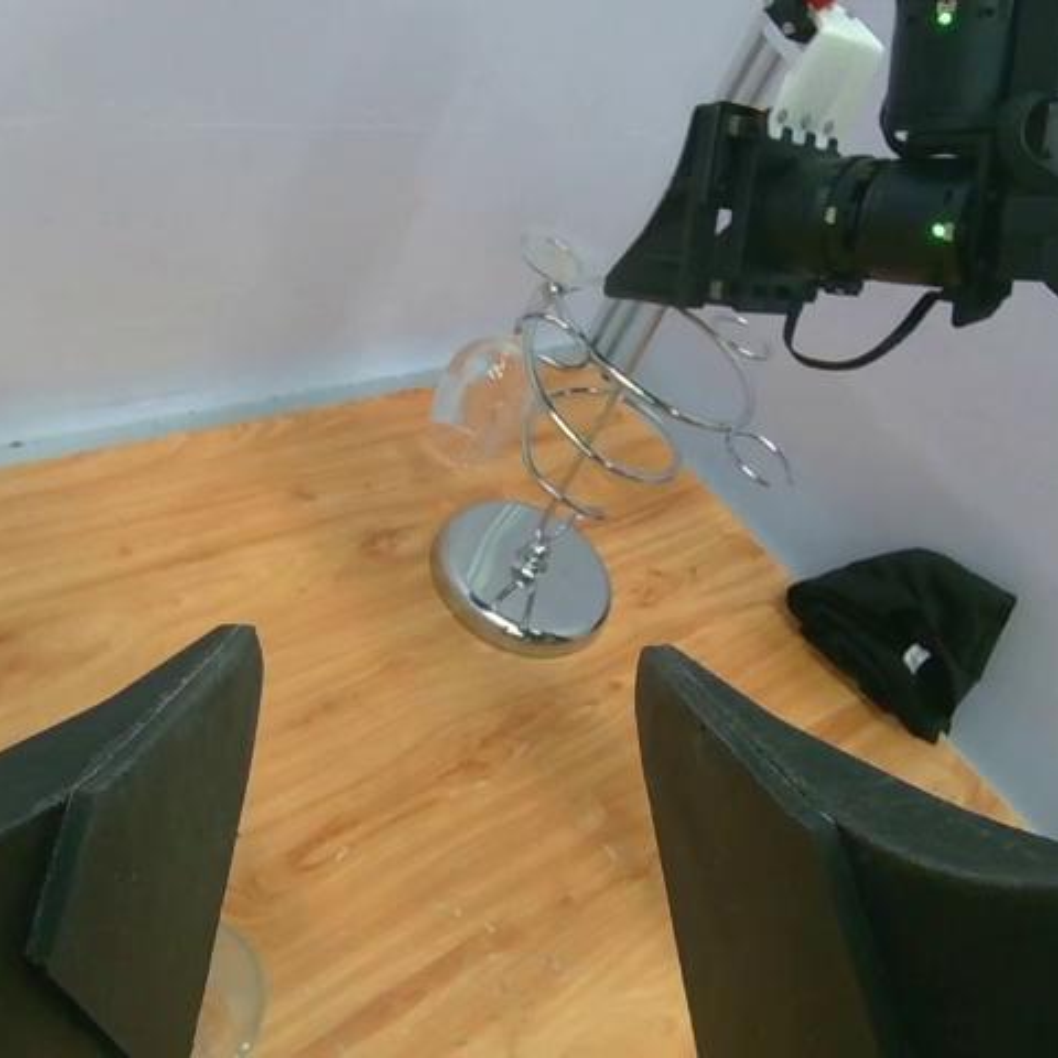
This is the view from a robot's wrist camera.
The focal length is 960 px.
| the black cloth est. width | 15.1cm |
| the black cloth depth (from camera) | 77.8cm |
